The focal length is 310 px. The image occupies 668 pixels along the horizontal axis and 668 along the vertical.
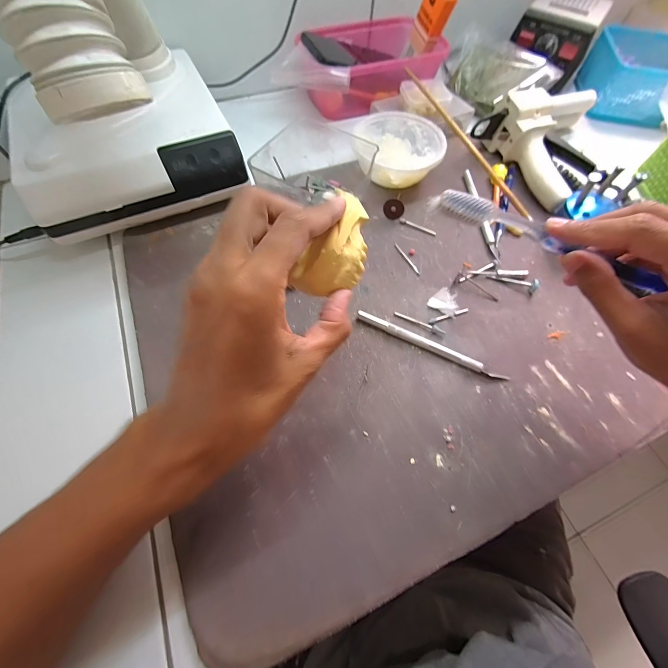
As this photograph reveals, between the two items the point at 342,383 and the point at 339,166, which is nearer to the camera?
the point at 342,383

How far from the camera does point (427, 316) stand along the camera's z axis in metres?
0.289

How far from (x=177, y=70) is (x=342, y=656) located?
706 mm

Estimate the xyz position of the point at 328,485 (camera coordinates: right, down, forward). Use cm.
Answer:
(-0.4, 11.0, 22.3)

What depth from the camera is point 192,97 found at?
315mm

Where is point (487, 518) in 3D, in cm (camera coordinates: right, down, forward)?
(10.8, 13.0, 21.7)

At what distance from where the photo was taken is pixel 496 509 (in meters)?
0.219

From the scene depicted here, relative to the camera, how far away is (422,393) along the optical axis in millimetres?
256

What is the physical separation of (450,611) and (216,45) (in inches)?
31.22

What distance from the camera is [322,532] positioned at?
210 mm

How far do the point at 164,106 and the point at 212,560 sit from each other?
15.58 inches

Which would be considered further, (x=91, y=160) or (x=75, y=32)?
(x=91, y=160)

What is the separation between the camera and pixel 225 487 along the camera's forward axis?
21.8cm

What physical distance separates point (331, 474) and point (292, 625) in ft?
0.287

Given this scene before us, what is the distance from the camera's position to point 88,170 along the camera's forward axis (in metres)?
0.273

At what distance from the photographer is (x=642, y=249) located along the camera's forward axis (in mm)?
169

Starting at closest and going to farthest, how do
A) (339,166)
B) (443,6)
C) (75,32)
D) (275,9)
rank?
(75,32) → (339,166) → (443,6) → (275,9)

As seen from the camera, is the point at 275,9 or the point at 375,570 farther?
the point at 275,9

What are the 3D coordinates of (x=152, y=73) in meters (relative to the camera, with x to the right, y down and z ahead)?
(-0.186, -0.268, 0.316)

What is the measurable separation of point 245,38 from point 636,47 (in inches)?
22.51

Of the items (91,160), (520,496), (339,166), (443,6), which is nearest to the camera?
(520,496)

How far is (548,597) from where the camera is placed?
1.351 feet

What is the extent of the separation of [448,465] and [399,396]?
0.061 m
